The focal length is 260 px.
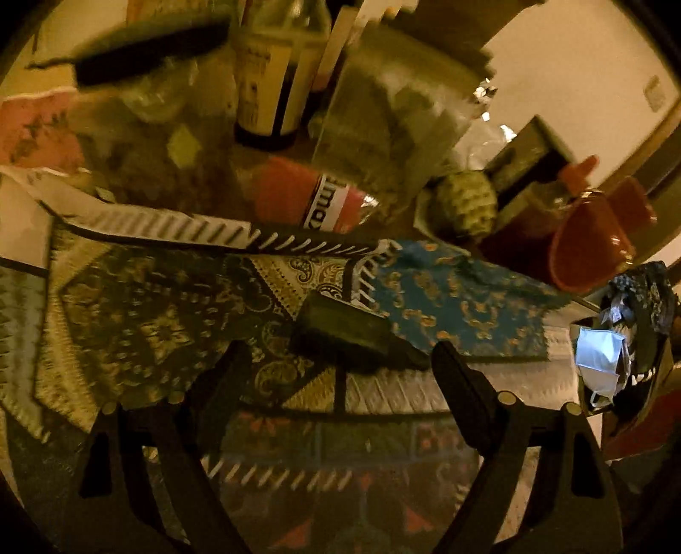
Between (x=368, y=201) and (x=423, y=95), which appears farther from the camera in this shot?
(x=368, y=201)

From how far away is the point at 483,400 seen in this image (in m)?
0.071

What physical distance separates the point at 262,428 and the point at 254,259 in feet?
0.370

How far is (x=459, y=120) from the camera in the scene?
5.35 inches

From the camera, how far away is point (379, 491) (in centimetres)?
12.9

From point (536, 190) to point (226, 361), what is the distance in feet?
0.952

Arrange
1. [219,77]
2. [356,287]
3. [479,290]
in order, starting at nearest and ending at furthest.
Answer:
1. [219,77]
2. [356,287]
3. [479,290]

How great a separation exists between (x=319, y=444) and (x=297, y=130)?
0.268 meters

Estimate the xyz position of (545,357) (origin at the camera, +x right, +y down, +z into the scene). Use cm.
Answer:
(24.7, 10.0, 23.2)

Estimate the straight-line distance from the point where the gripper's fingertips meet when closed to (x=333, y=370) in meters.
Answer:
0.043

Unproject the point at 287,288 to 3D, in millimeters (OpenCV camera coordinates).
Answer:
(-36, 9, 178)

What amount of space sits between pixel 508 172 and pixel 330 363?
286mm

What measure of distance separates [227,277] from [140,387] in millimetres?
97

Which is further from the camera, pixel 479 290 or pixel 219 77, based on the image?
pixel 479 290

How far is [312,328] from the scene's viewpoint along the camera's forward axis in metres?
0.138

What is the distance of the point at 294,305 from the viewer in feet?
0.573

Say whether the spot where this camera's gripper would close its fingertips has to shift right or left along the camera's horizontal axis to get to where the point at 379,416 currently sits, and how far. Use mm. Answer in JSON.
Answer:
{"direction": "right", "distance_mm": 26}

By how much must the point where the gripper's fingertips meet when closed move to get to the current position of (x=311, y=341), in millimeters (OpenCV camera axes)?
(-16, 4, 17)

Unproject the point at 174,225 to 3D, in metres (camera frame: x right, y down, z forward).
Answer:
(-0.090, -0.027, 0.120)

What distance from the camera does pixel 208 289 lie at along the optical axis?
15.9 cm

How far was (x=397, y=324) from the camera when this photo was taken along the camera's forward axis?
0.634 ft

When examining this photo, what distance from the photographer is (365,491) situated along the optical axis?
12.7cm

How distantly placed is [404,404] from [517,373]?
143 millimetres

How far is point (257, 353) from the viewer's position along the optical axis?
0.153m

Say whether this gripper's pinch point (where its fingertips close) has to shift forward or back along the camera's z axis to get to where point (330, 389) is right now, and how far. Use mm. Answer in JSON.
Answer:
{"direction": "forward", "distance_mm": 26}

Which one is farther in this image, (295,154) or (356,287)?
(295,154)

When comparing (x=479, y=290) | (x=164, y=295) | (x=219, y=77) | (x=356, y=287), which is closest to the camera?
(x=219, y=77)
